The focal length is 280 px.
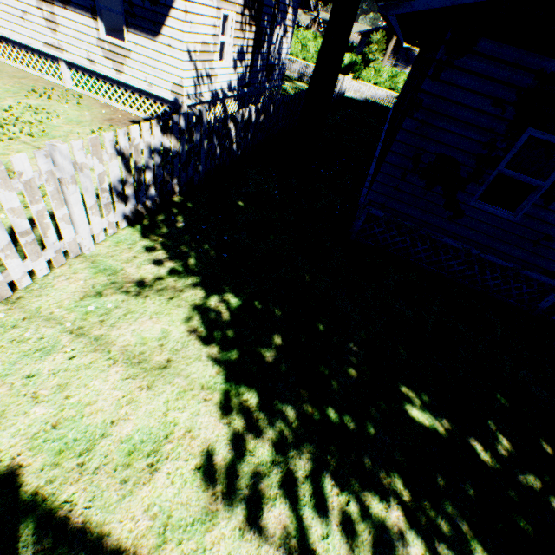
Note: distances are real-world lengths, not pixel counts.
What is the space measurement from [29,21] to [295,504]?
15855 millimetres

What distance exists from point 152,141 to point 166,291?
10.1ft

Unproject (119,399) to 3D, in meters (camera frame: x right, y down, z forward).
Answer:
(-2.03, 1.56, 3.55)

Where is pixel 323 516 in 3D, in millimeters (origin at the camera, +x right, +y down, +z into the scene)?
(534, 2749, 3193)

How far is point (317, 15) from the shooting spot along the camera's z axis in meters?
49.3

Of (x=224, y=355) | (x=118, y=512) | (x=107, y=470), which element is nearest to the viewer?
(x=118, y=512)

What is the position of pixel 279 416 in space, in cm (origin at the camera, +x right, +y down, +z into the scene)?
(3, 194, 387)

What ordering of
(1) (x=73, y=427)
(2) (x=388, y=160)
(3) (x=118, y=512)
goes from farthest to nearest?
1. (2) (x=388, y=160)
2. (1) (x=73, y=427)
3. (3) (x=118, y=512)

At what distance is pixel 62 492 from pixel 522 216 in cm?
885

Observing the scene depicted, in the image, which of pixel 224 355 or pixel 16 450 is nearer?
pixel 16 450

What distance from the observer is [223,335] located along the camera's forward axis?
4586mm

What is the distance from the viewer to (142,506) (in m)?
2.90

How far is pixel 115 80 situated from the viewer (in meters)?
9.87

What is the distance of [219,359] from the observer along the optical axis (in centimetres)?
427

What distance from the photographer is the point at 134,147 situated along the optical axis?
5125 millimetres

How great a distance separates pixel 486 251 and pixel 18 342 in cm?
913

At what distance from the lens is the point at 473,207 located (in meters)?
6.21

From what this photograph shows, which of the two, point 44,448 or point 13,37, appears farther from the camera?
point 13,37

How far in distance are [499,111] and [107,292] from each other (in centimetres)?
773

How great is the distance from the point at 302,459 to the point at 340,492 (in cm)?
57

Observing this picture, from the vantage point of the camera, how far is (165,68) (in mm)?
8977

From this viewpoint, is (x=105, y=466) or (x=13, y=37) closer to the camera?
(x=105, y=466)

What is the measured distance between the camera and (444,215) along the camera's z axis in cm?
652
